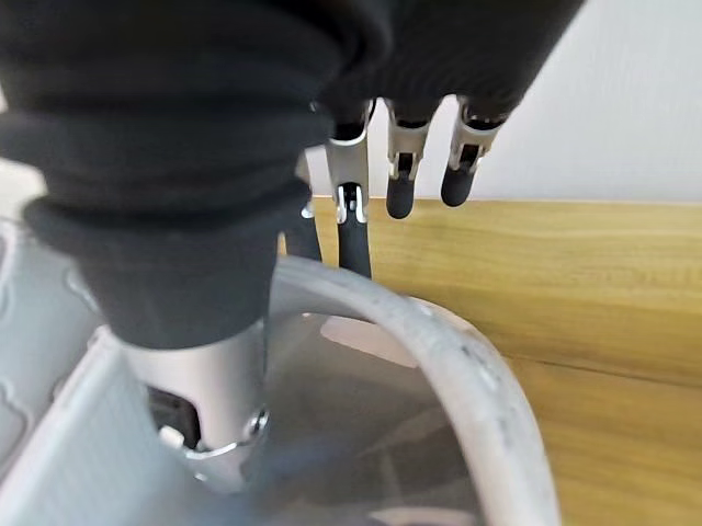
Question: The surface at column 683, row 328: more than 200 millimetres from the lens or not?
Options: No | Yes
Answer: No

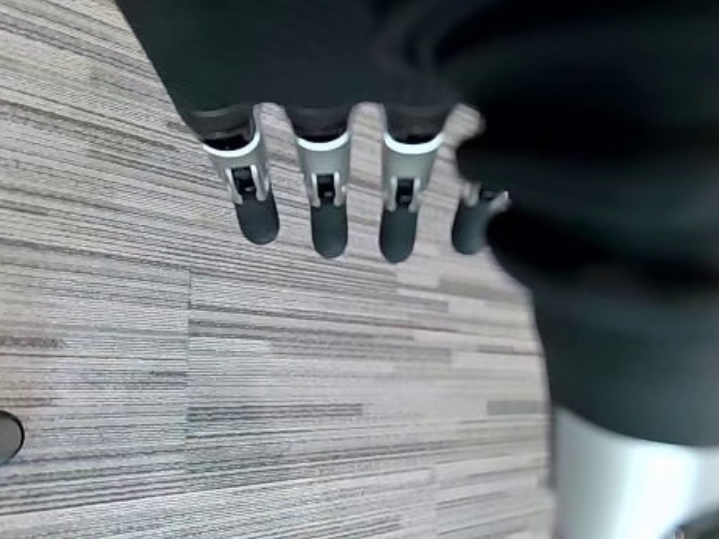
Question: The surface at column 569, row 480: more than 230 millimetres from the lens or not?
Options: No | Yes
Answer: No

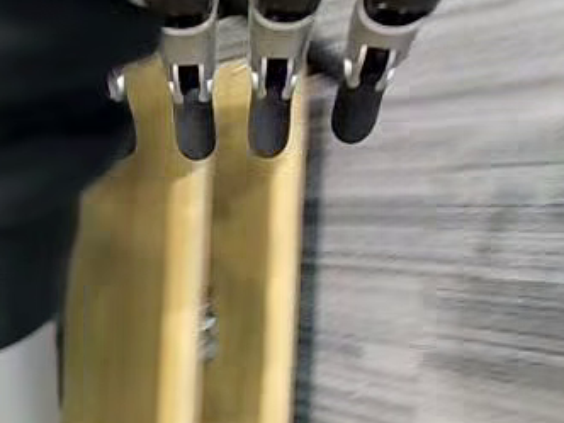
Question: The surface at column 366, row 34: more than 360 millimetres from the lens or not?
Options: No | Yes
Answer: No

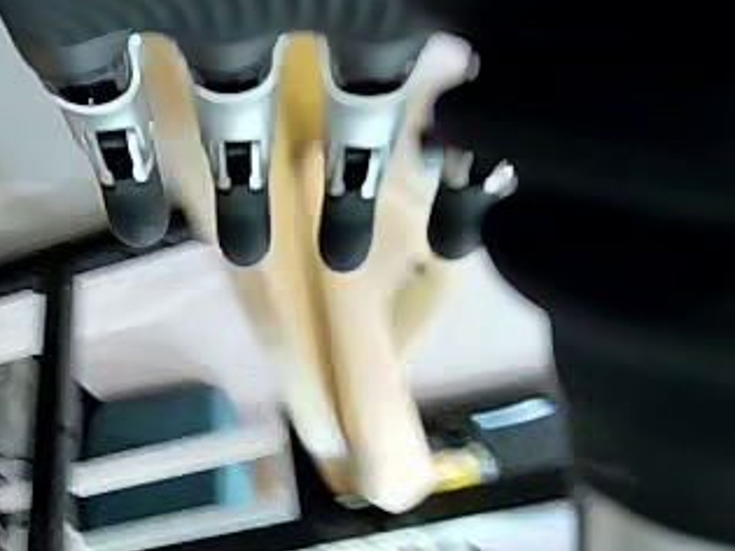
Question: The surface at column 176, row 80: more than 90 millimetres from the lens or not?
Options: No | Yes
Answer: Yes

